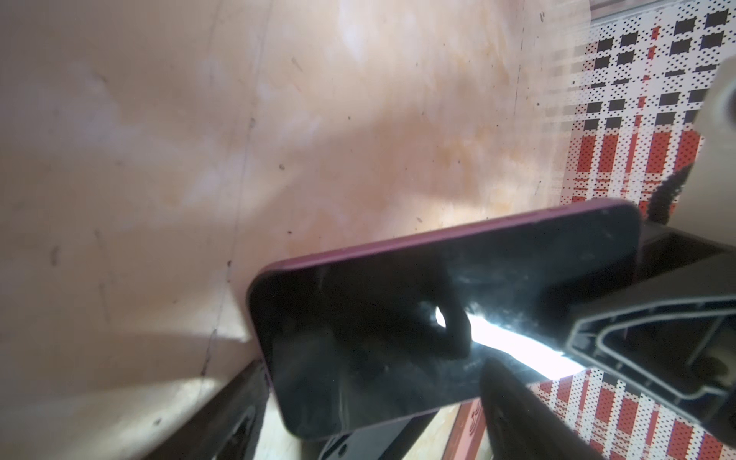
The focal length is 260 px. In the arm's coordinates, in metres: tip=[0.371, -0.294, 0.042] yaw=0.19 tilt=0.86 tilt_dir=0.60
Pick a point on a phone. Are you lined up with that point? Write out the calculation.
Phone: at (438, 318)
Spot straight below the gripper: (364, 372)
Gap right in the picture ≈ 0.020 m
Gap up in the picture ≈ 0.020 m
Picture right, in the arm's axes = (cos(yaw), sin(yaw)) = (cos(0.19), sin(0.19)) = (0.982, 0.189)
Picture up, in the arm's axes = (-sin(yaw), cos(yaw)) = (-0.189, 0.982)
Move = gap right × picture right + gap up × picture up = 0.020 × (0.982, 0.189) + 0.020 × (-0.189, 0.982) = (0.016, 0.023) m
New position = tip + move = (0.371, -0.294) + (0.016, 0.023) = (0.387, -0.271) m
Distance to move = √(0.016² + 0.023²) = 0.028 m
Lined up (within 0.02 m)? 0.028 ≥ 0.02, so no
